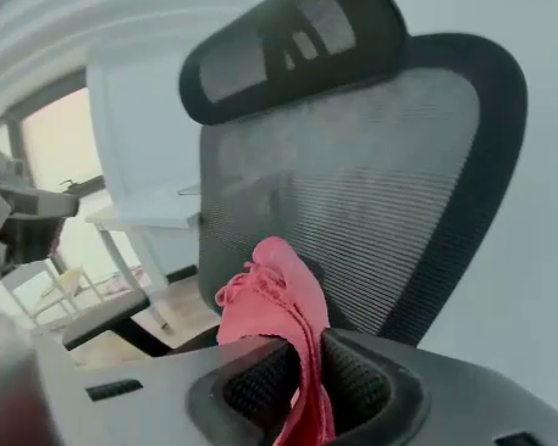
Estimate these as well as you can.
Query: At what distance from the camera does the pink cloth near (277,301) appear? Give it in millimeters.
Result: 108 mm
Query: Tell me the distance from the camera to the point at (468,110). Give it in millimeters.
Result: 93 mm
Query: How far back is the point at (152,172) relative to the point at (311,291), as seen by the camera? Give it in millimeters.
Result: 1025 mm
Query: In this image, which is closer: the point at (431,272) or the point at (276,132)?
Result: The point at (431,272)
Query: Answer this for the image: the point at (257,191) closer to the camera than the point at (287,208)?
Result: No
